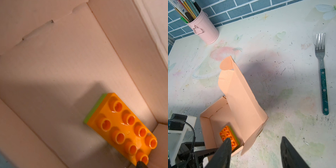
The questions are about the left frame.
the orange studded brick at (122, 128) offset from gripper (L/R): 0.024 m right
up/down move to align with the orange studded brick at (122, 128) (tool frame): 0.020 m up
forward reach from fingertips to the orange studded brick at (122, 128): 0.019 m
